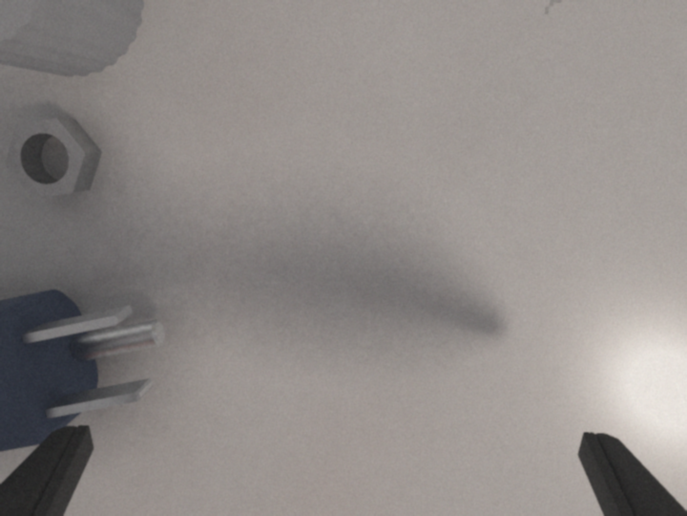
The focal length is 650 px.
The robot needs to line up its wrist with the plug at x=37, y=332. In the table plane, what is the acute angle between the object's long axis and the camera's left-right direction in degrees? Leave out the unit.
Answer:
13
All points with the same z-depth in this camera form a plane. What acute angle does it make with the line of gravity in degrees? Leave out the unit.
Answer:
79
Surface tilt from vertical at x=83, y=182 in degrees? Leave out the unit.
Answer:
0
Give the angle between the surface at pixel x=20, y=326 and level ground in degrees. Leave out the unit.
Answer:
90
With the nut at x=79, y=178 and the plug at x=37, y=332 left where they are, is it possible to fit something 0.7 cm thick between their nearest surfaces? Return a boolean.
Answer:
True
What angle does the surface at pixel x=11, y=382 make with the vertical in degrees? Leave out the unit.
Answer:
45
